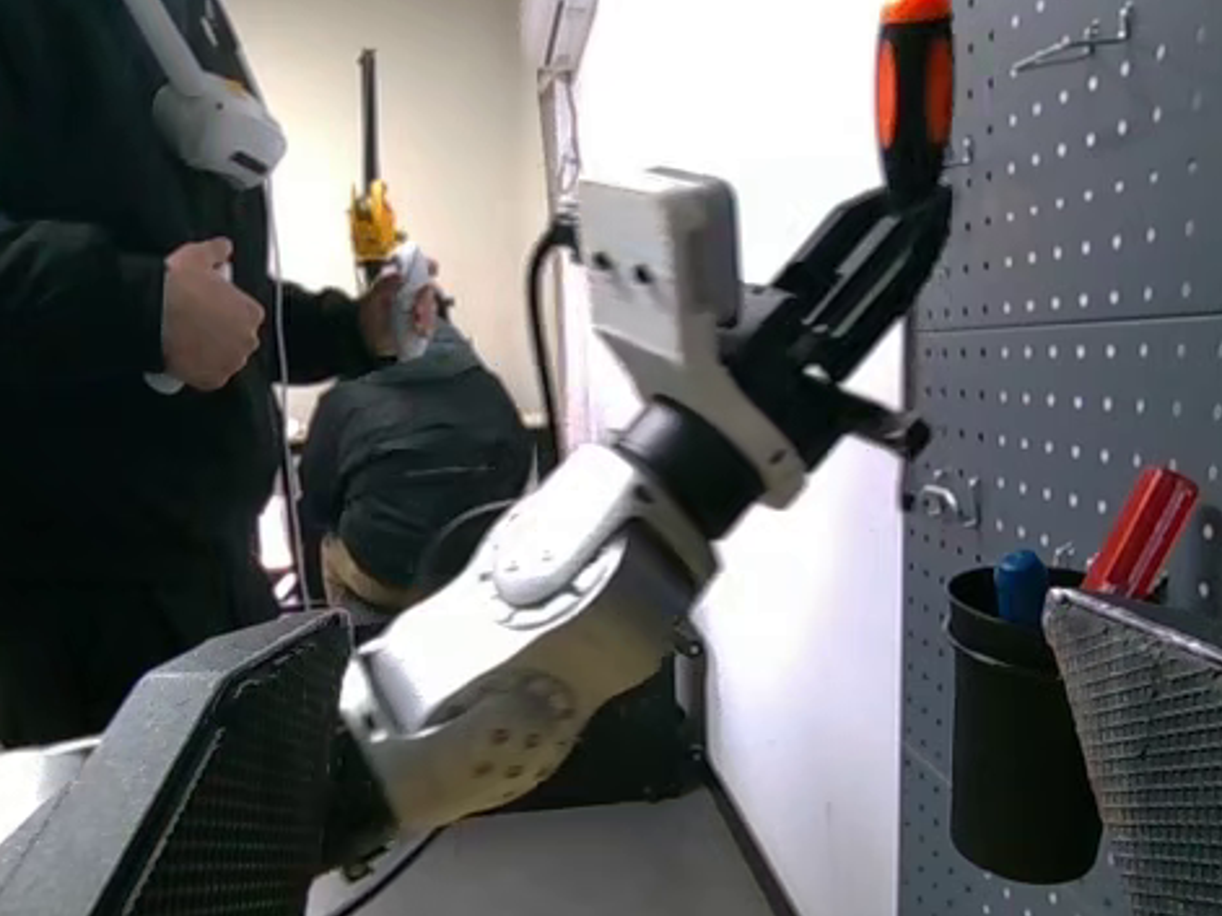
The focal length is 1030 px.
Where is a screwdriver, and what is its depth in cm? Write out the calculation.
Location: (917, 22)
Edge pixels: (878, 93), (953, 93)
Size in pixels = 953 - 878 = 75 px
True size ≈ 2.2 cm
Distance = focal length * true size / size in pixels = 1030 * 2.2 / 75 = 30.2 cm
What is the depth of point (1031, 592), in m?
0.378
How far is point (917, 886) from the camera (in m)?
0.777
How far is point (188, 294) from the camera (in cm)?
79.5
